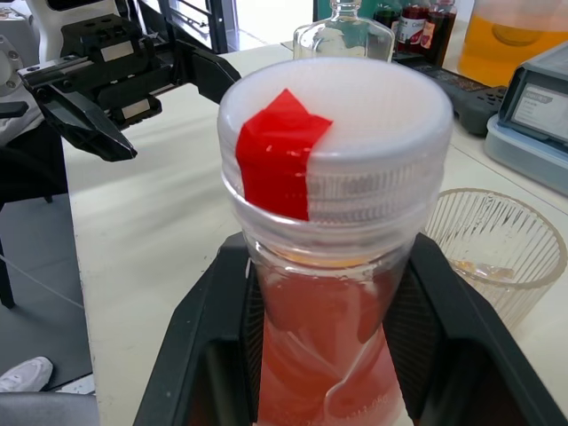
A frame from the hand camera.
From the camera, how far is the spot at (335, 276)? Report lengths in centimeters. 6.1
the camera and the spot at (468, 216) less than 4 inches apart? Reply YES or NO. NO
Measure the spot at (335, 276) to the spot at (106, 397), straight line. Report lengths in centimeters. 20.0
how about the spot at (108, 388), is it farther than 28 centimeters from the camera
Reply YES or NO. NO
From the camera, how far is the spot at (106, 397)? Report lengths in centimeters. 19.7
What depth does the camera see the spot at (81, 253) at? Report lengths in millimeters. 276
